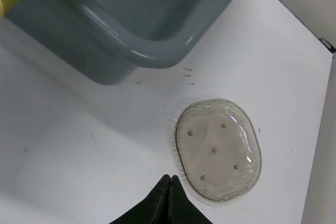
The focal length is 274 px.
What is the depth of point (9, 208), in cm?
26.6
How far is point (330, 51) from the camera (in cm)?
63.7
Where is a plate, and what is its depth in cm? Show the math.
Pixel: (218, 150)
Endpoints: (201, 101), (233, 198)
Apparent size = √((233 − 201)² + (198 − 101)²) = 102 px
True size ≈ 15.1 cm
Depth = focal length × true size ÷ apparent size = 274 × 15.1 ÷ 102 = 40.6 cm
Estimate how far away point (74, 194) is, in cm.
29.8
